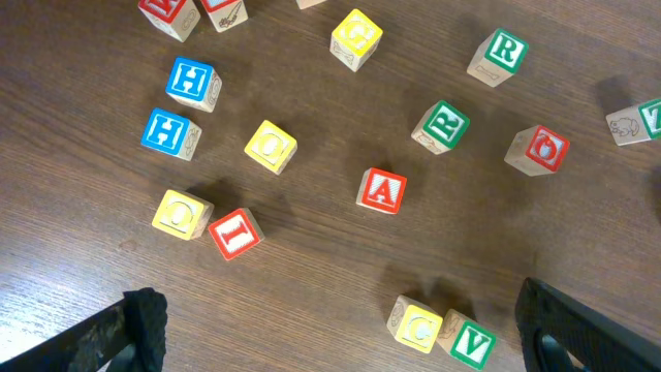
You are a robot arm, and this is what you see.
If the gripper ignored the item closer to the image's bottom edge, which of the red-framed block at (238, 234) or the pale block at (414, 323) would it pick? the red-framed block
When shrinking the frame from the left edge only, which survives the crop longest, the pale block at (414, 323) or the red-framed block at (238, 234)? the pale block
Dragging a cursor across the photo from the right edge to the left edge, which would it pass first, the red-framed block at (238, 234) or the pale block at (414, 323)? the pale block
If the picture were mirrored top-to-bottom, would the pale block at (414, 323) then sit nearer the bottom edge than the red-framed block at (238, 234)? no
